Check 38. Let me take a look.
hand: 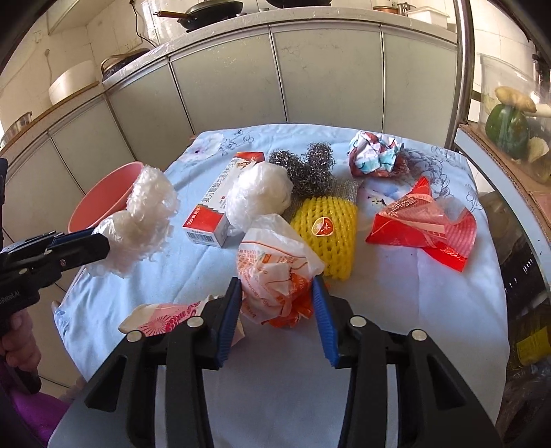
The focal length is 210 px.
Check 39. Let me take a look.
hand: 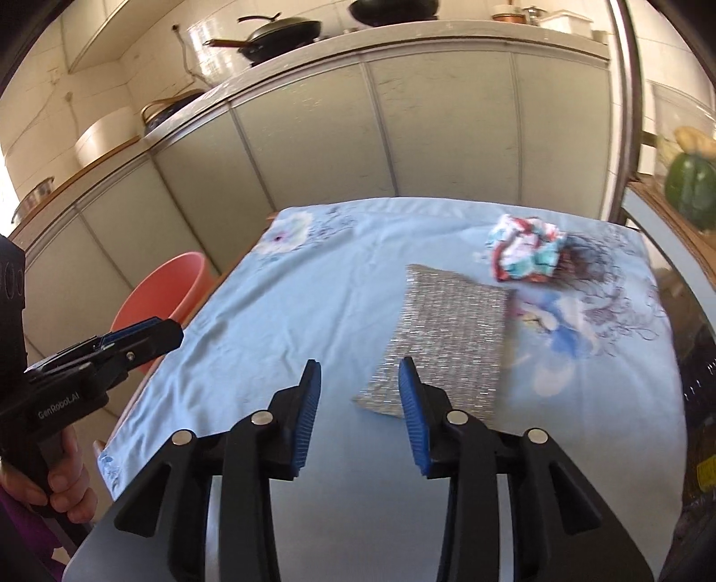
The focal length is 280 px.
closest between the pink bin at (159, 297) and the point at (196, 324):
point at (196, 324)
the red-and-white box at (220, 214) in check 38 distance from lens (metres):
0.20
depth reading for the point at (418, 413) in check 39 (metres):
0.08
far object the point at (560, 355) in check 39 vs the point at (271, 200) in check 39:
point at (271, 200) in check 39
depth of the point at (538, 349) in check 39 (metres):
0.16
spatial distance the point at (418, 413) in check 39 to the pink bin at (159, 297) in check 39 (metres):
0.53
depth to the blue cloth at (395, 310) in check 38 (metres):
0.13
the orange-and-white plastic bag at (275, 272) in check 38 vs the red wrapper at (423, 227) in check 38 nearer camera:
orange-and-white plastic bag
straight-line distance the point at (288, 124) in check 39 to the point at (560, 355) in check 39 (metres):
0.79
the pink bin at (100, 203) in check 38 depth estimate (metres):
0.39
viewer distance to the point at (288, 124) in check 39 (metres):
0.65
